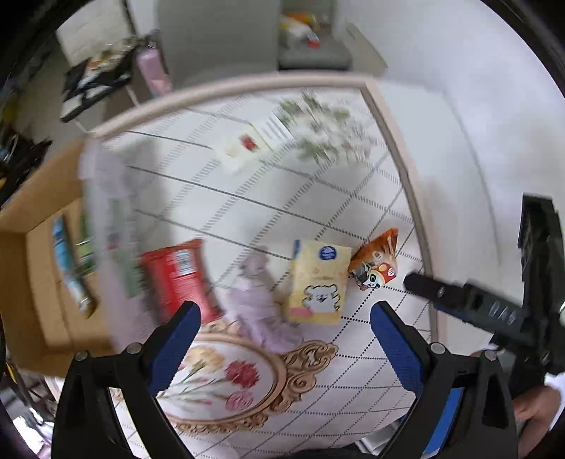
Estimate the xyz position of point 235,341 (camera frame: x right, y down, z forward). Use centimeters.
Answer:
(-6.4, 13.4, 25.9)

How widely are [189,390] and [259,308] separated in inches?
6.87

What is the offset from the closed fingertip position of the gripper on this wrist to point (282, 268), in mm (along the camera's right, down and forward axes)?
(-1, 2, 146)

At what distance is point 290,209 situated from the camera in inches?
11.19

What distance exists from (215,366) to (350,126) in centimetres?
42.2

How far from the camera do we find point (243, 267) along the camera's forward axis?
0.268 m

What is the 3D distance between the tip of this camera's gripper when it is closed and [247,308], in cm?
14.9

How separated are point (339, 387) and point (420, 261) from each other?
0.819 feet

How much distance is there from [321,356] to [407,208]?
0.274 meters

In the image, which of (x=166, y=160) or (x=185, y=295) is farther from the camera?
(x=166, y=160)

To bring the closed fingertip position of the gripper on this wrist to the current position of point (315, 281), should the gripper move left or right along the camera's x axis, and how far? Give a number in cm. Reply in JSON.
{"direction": "right", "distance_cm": 3.6}

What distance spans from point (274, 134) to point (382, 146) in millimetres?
188

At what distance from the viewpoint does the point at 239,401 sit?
25.1cm

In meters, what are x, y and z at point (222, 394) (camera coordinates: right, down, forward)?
(-0.089, 0.225, 0.248)

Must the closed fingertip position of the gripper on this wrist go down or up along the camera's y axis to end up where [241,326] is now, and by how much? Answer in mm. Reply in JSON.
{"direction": "down", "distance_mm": 78}

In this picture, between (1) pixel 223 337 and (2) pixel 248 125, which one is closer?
(1) pixel 223 337

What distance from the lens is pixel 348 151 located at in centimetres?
30.8

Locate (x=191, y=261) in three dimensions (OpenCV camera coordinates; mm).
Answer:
(-112, 26, 247)

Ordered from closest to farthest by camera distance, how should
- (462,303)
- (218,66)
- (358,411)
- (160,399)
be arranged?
(462,303) < (160,399) < (358,411) < (218,66)

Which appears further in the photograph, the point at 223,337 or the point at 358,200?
the point at 358,200

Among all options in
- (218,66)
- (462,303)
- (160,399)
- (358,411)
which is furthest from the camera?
(218,66)

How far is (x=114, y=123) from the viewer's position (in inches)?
9.70

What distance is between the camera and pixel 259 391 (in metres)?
0.258

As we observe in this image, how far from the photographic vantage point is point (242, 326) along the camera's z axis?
0.859ft

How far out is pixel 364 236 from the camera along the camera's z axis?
301 mm

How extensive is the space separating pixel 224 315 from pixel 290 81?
1.266 ft

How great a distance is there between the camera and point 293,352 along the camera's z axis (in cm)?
27.2
